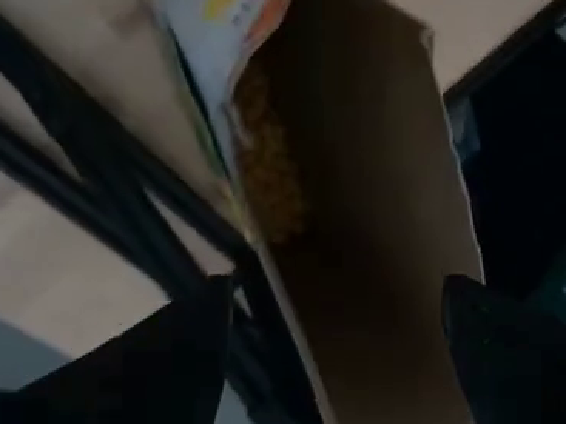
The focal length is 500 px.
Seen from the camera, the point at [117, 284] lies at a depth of 17.1 in.
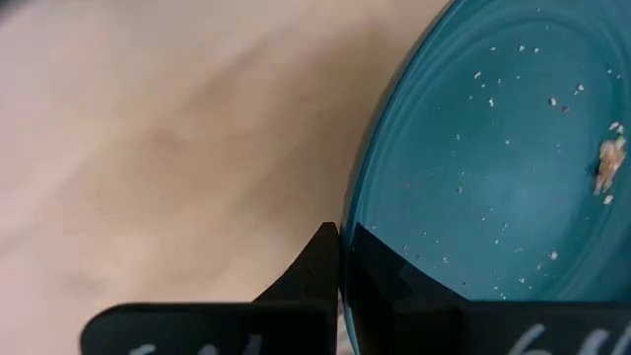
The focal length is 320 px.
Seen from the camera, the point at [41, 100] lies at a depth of 4.3 in.
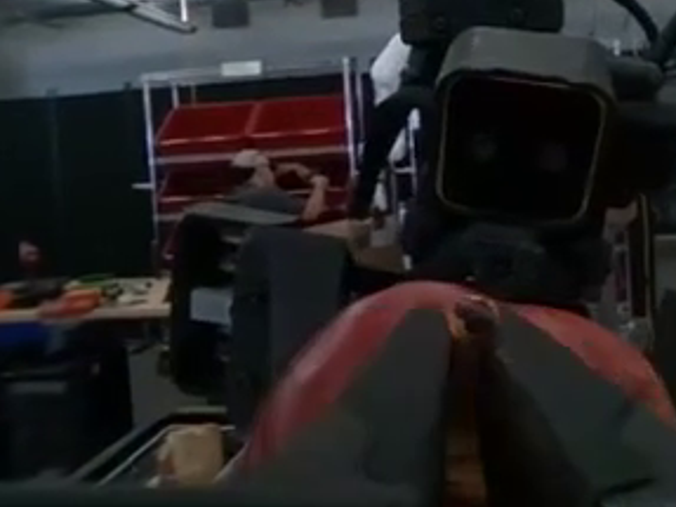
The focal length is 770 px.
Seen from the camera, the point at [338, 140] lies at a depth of 183.7 in.
